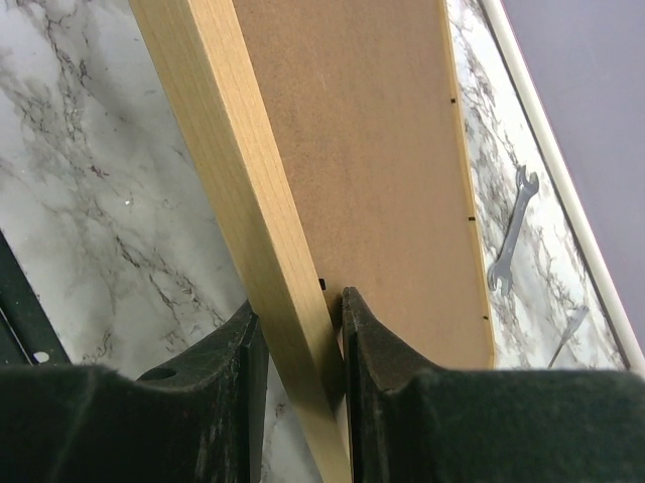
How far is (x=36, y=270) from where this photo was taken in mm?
288

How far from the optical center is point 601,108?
592 millimetres

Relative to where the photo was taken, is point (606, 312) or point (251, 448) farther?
point (606, 312)

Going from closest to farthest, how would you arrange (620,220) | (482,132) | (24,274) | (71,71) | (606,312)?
(24,274) < (71,71) < (482,132) < (620,220) < (606,312)

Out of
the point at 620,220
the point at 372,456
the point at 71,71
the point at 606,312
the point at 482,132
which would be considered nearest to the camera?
the point at 372,456

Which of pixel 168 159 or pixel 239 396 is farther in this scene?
pixel 168 159

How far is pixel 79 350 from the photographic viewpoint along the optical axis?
0.294 m

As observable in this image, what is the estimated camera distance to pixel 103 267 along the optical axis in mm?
311

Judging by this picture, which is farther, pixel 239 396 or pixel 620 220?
pixel 620 220

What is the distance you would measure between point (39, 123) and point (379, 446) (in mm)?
358

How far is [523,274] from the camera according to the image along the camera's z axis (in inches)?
22.97

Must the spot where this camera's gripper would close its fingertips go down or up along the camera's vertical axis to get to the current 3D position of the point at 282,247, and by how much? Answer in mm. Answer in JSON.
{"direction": "up", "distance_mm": 19}

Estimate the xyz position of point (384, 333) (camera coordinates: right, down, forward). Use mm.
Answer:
(15, 22, 98)

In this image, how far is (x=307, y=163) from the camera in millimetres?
142

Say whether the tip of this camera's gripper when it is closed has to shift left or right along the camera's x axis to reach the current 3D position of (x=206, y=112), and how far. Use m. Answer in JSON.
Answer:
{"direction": "left", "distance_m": 0.023}

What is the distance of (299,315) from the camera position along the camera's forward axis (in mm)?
114

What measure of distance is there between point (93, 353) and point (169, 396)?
0.310 meters

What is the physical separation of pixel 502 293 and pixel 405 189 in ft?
1.296

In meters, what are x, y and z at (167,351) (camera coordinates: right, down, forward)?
(-0.131, 0.089, 0.325)

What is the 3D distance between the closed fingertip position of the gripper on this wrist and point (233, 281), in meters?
0.227

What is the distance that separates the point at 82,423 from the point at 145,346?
318 millimetres

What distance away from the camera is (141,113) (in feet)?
1.126

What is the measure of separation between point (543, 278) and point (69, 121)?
2.088ft

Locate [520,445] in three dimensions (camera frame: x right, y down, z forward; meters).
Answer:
(0.015, 0.016, 0.031)

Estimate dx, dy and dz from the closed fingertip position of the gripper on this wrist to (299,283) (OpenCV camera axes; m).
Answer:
(-0.002, -0.008, -0.034)

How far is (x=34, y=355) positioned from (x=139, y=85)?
235mm

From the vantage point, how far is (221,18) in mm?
93
